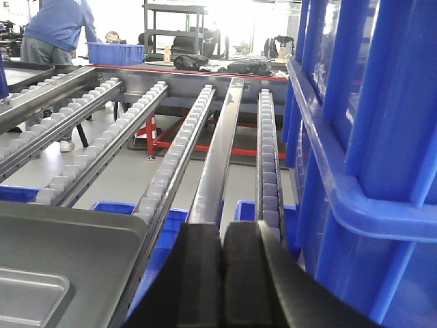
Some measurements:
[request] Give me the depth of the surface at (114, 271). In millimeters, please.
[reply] approx. 352mm
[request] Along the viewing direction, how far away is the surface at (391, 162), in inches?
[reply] approx. 8in
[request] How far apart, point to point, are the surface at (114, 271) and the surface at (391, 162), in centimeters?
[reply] approx. 28cm
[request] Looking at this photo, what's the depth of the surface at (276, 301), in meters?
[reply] approx. 0.07m
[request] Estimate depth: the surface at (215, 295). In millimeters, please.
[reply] approx. 76mm
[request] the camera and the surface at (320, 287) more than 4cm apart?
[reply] yep
